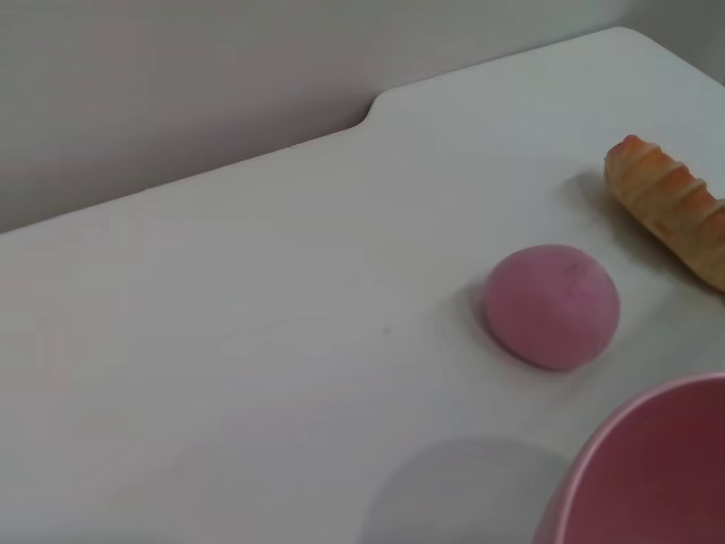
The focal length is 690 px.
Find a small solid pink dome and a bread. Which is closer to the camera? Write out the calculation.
Small solid pink dome: at (549, 297), depth: about 32.6 cm
Bread: at (673, 203), depth: about 40.8 cm
Comparison: 32.6 < 40.8
Answer: small solid pink dome
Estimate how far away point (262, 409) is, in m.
0.287
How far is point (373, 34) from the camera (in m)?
0.444
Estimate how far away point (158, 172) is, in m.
0.393
